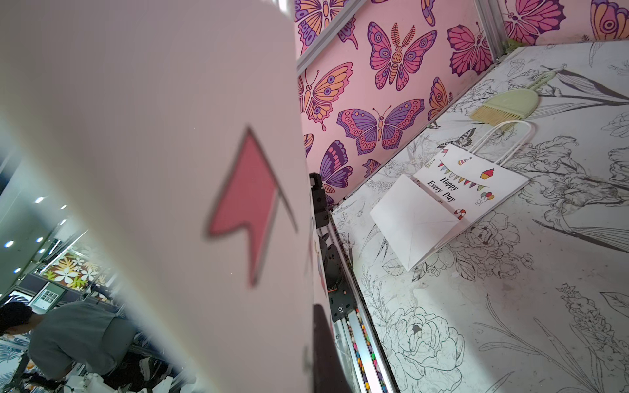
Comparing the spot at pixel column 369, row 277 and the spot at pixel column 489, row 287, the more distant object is the spot at pixel column 369, row 277.
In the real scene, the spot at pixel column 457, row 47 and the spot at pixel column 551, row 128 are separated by thirty-nine centimetres, point to point.
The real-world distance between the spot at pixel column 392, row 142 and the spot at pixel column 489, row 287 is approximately fifty-three centimetres.
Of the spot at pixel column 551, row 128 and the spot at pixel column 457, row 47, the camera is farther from the spot at pixel column 457, row 47.
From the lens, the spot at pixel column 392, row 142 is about seventy-eight centimetres away.
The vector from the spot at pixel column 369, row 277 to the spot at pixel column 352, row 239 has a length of thirteen centimetres.
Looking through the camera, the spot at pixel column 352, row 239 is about sixty-four centimetres away.
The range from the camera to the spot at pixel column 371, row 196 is sixty-eight centimetres.
